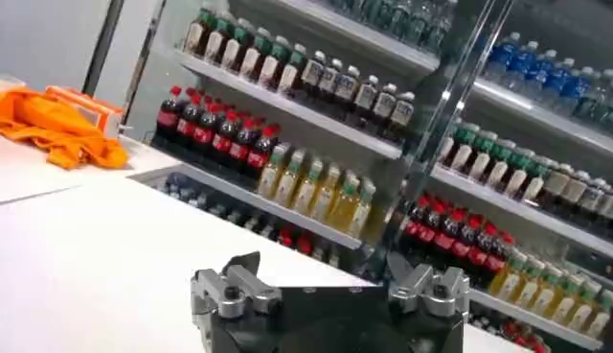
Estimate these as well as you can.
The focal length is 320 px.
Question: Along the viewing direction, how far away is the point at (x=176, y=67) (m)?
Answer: Its depth is about 1.531 metres.

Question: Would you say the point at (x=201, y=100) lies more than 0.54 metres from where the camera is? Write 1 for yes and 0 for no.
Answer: 1

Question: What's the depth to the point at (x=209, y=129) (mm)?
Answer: 1130 millimetres or so.

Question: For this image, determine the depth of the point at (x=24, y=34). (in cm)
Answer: I'd estimate 167.3 centimetres.

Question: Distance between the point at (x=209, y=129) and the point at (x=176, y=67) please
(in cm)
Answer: About 61.2 centimetres.

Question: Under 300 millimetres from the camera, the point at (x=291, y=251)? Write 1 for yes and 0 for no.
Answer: 0

